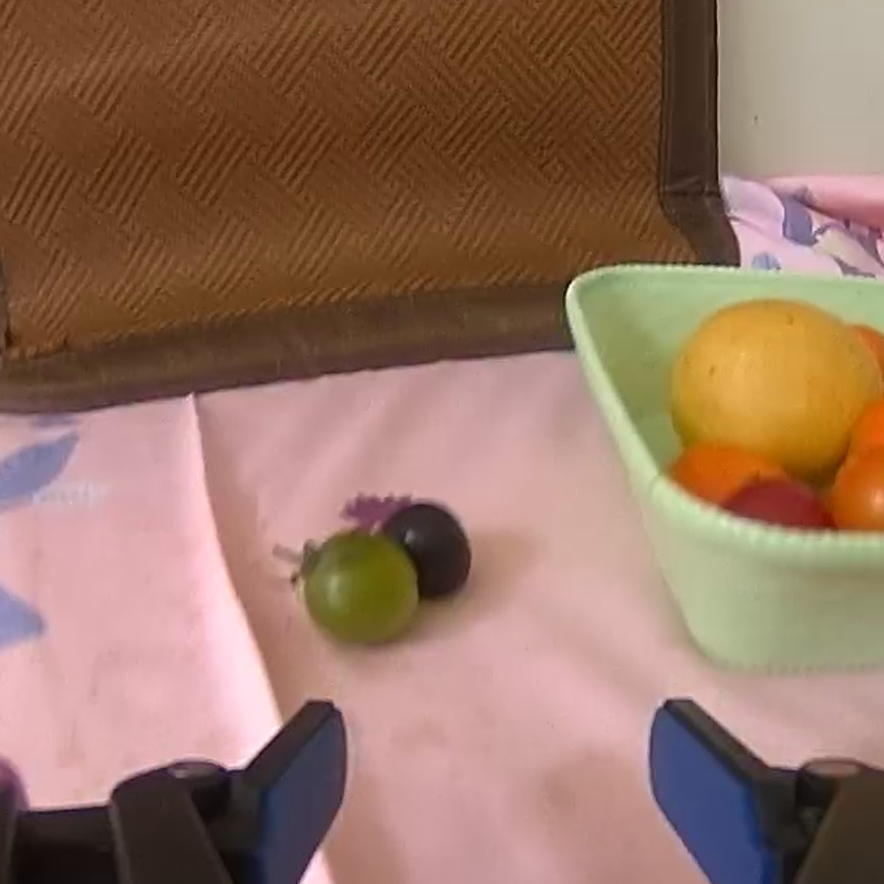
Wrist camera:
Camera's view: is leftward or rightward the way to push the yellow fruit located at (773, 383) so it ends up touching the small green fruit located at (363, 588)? Leftward.
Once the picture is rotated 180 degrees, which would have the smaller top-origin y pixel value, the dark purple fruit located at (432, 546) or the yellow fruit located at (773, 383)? The dark purple fruit.
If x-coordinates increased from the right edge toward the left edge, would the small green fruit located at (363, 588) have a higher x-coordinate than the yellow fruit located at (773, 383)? Yes.
